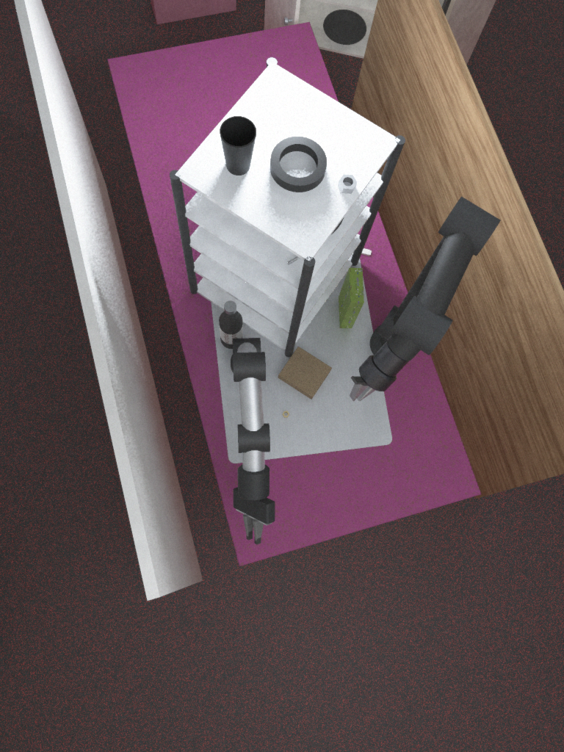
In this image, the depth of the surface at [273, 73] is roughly 1.4 metres.
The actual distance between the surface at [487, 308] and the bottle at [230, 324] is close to 0.8 metres.
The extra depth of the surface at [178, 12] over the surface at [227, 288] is 1.2 metres.
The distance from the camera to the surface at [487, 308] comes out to 1.9 metres.
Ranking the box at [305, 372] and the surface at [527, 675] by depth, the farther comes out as the surface at [527, 675].
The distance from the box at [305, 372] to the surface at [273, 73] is 0.7 metres.
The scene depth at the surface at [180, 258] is 1.8 metres.
